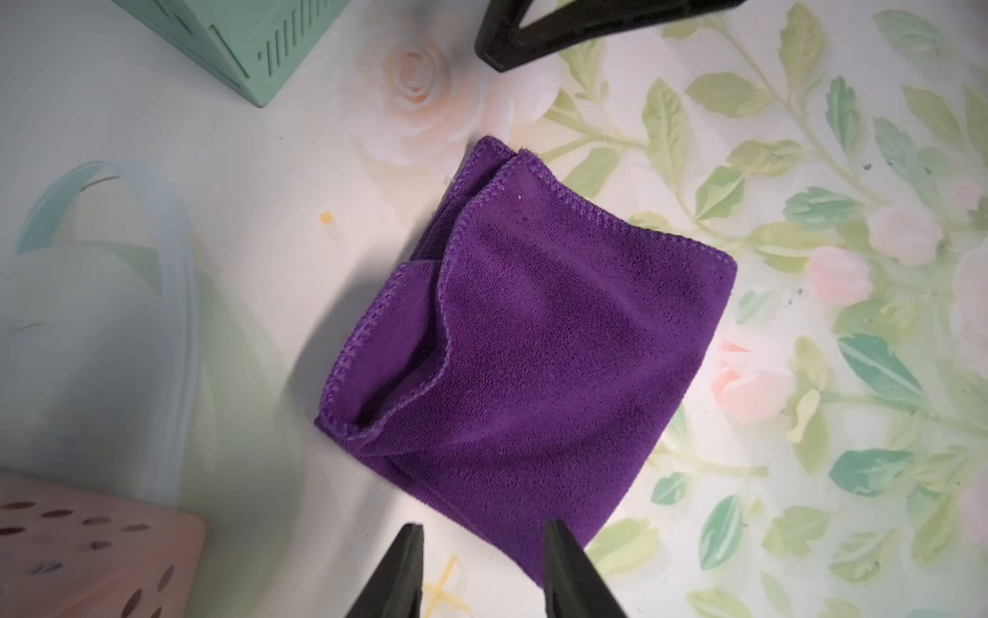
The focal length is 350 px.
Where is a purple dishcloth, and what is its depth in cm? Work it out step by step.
Position in the image: (516, 367)
Edge pixels: (428, 504), (617, 218)
Span in pixels = √((617 - 428)² + (504 - 218)²) = 343 px
Real span ≈ 15.8 cm
Distance = focal length · real span / span in pixels = 350 · 15.8 / 343 = 16.1 cm
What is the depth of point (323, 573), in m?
0.154
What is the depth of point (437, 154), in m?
0.176
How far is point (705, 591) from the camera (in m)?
0.168
